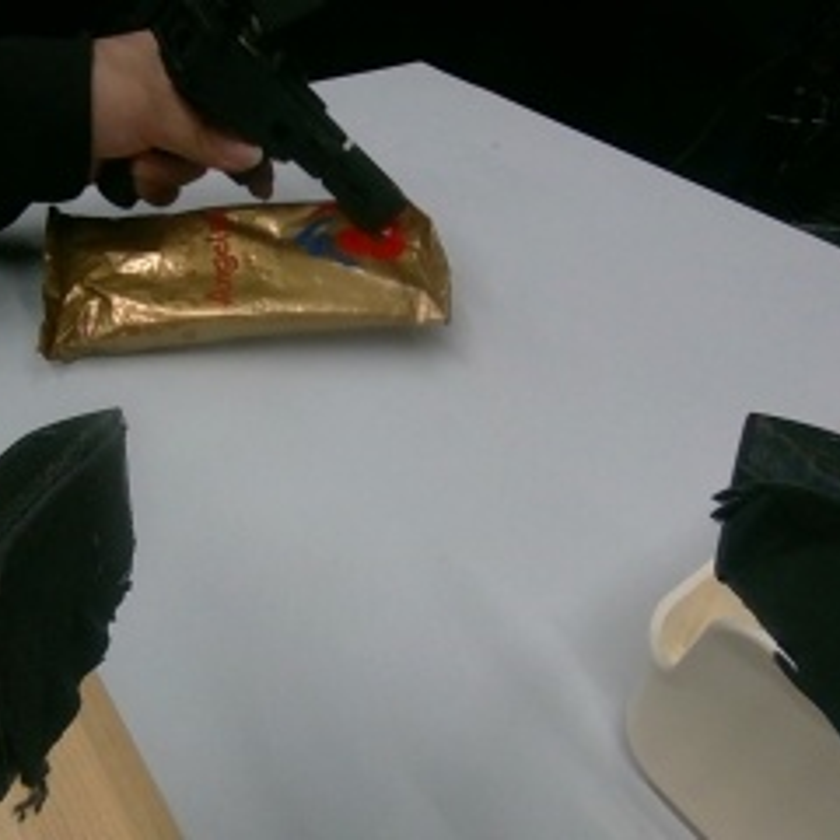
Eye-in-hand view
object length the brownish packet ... 19.4cm
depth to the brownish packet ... 36.2cm
